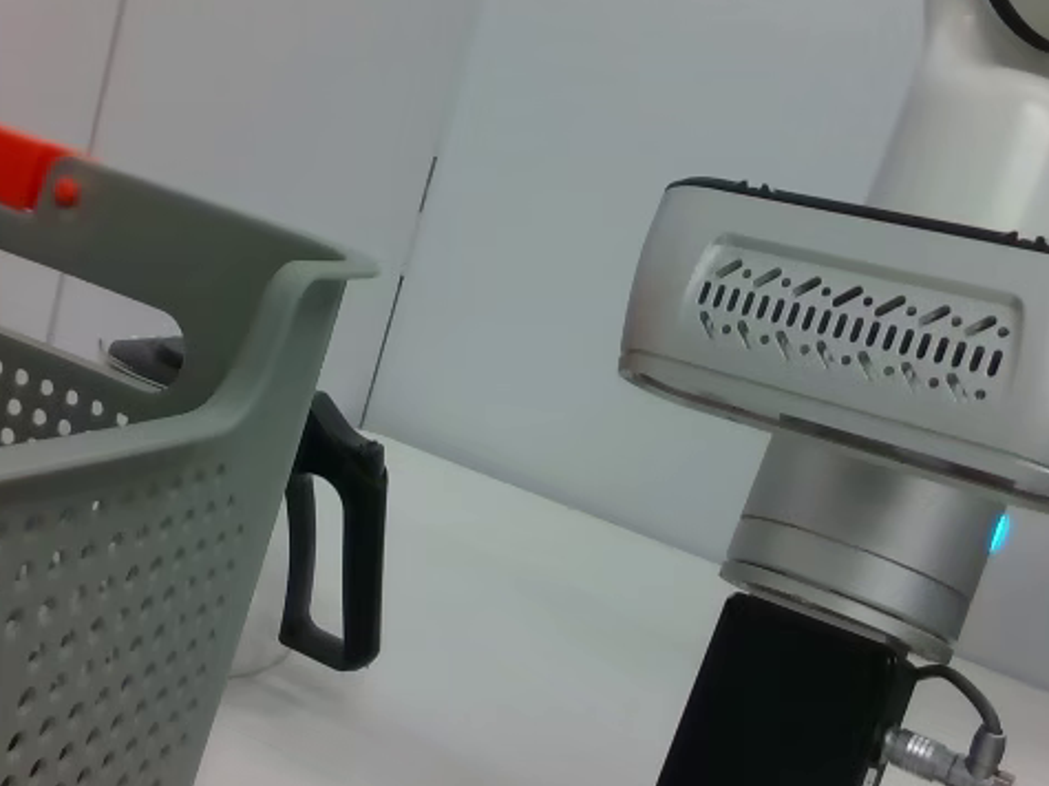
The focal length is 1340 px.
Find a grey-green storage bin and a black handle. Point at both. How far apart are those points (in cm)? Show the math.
Grey-green storage bin: at (27, 530), depth ~ 25.8 cm
Black handle: at (332, 453), depth ~ 50.6 cm
Gap across the image ~ 3.1 cm
Depth gap = 50.6 - 25.8 = 24.8 cm
Total distance = sqrt(gap across the image**2 + depth gap**2) = sqrt(3.1**2 + 24.8**2) = 25.0 cm
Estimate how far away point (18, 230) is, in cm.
43.0
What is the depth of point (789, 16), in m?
0.86
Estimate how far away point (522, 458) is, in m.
0.95
